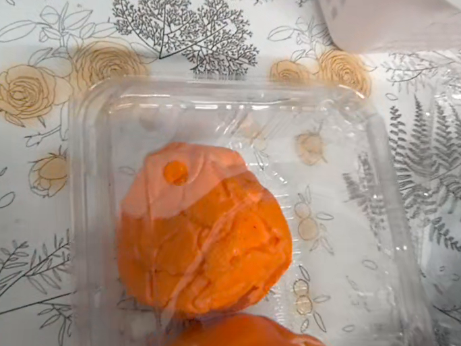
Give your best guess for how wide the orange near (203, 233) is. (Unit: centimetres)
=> 6.9
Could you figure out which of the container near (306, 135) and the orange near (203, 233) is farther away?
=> container
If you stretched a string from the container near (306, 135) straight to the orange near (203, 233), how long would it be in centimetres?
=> 11.5
